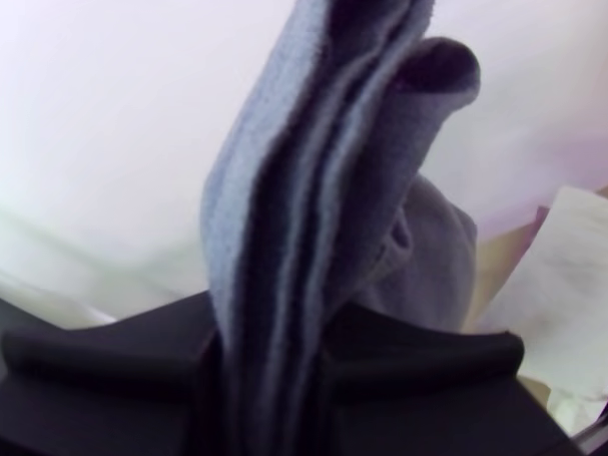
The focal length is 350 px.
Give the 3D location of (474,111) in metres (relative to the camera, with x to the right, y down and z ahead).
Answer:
(0.186, -0.119, 0.322)

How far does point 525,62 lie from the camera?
0.26 m

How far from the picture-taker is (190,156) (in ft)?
1.35

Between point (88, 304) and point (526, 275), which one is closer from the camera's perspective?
point (526, 275)

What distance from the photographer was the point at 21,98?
12.28 inches

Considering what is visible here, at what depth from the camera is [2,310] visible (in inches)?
47.02

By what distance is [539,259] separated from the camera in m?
0.25

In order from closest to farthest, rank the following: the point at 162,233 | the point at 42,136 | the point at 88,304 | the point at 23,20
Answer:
the point at 23,20 < the point at 42,136 < the point at 162,233 < the point at 88,304

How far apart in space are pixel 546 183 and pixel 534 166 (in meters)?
0.03

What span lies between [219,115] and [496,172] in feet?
1.13

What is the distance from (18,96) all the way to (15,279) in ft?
3.15

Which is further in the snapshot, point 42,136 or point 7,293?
point 7,293

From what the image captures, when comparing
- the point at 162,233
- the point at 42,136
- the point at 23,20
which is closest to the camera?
the point at 23,20

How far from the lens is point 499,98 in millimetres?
303

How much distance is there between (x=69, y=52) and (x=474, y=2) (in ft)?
1.33

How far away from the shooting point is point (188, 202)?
0.50 m

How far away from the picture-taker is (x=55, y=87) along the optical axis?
306 mm

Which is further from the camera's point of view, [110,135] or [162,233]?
[162,233]

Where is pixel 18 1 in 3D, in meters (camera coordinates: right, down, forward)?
(-0.290, -0.230, 0.201)

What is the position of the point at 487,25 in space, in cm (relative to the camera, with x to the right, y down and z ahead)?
(17.3, -17.5, 23.9)

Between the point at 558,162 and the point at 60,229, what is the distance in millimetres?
886

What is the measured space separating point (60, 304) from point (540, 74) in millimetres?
1499

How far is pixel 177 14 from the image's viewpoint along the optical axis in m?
0.25
